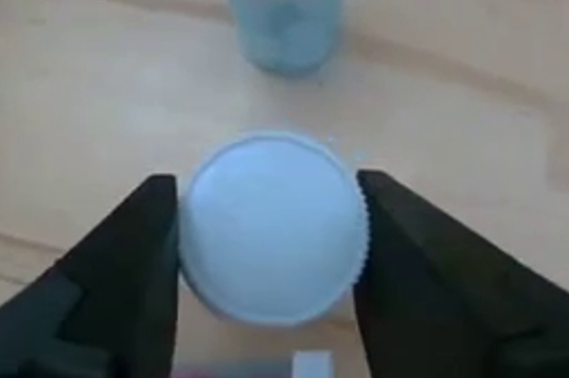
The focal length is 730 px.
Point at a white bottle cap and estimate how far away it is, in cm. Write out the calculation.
Location: (274, 225)
Edges: (274, 132), (274, 325)
Size in pixels = 325 - 132 = 193 px
Real size: about 2.5 cm
Depth = focal length * real size / size in pixels = 730 * 2.5 / 193 = 9.5 cm
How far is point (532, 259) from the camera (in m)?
0.15
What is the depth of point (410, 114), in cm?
15.9
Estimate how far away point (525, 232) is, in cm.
15.0
